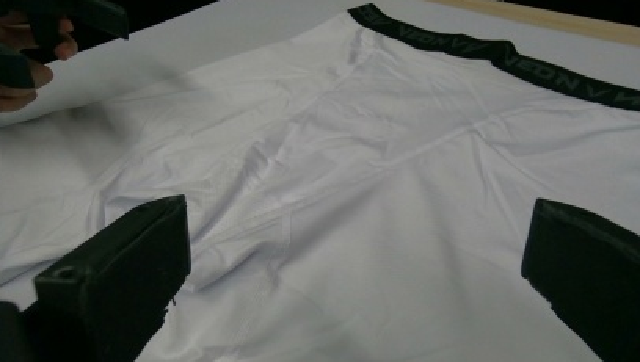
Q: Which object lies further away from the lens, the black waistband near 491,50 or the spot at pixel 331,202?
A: the black waistband near 491,50
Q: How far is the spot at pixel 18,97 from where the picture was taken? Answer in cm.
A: 28.9 centimeters
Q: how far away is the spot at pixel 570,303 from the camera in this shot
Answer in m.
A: 0.075 meters
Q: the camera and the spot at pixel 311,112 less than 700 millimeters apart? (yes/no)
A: yes
